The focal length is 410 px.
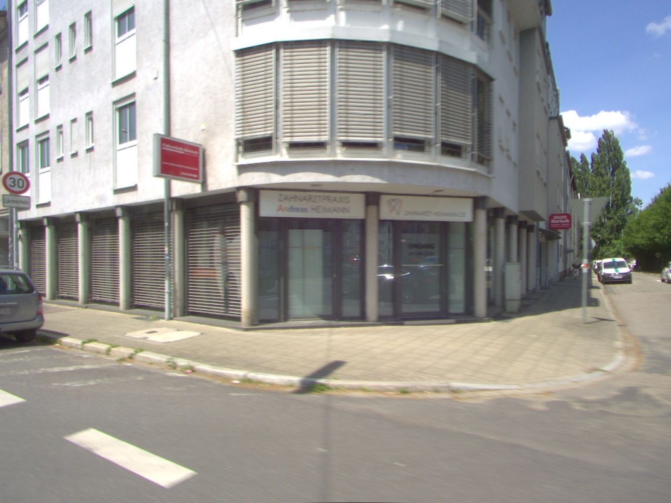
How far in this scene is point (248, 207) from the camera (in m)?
8.41

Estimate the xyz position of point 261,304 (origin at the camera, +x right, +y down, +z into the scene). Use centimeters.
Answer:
(-156, 109, 879)

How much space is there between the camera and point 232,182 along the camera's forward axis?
849 cm

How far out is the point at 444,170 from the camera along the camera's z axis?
828 cm

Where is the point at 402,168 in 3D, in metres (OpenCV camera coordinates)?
(1.30, -1.55, 7.94)

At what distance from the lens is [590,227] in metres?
9.17

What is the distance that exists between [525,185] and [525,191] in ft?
0.58

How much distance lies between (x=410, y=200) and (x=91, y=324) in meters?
7.55

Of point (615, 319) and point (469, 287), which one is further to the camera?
point (615, 319)

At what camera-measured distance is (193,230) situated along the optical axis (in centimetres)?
1008

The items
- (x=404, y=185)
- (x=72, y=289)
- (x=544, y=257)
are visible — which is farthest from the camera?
(x=544, y=257)

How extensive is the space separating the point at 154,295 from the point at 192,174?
390 cm

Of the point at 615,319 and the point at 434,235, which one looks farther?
the point at 615,319

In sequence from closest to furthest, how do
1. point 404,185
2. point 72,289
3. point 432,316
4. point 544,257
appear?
point 404,185
point 432,316
point 72,289
point 544,257

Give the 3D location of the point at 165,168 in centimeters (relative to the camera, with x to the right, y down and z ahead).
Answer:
(-335, -157, 830)

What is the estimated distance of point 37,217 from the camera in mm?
15290

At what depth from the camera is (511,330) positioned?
27.8 feet

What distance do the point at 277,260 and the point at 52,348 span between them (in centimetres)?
437

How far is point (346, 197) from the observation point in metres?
8.81

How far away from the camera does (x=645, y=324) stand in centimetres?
996

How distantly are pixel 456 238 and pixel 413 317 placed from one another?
210 cm

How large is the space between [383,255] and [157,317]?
5.60 m
